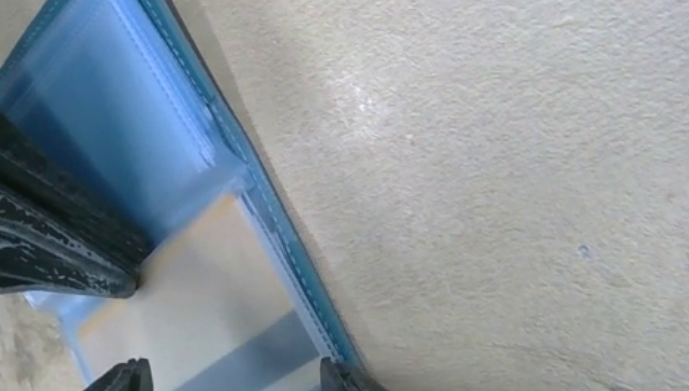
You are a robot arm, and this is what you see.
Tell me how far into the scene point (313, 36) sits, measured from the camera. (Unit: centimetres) roughly 15.9 cm
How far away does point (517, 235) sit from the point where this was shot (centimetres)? roughly 14.1 cm
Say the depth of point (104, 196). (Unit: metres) roughly 0.184 m
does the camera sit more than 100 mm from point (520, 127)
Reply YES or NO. YES
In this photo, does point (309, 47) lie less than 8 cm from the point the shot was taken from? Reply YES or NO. NO
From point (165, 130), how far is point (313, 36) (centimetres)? roughly 4.7 cm
